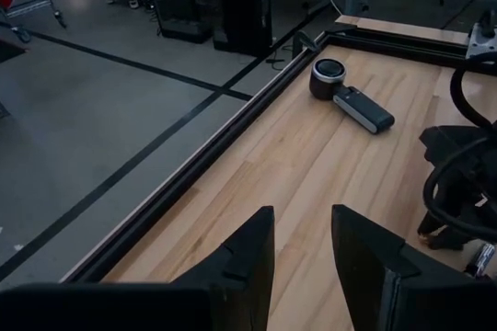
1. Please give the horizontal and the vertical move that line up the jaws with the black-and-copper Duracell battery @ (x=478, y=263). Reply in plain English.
0.203 m to the right and 0.141 m down in the gripper frame.
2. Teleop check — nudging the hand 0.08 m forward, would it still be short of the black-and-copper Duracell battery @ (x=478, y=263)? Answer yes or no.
yes
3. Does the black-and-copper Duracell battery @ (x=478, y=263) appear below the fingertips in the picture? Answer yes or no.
Yes.
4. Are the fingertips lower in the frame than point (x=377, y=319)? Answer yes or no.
No.
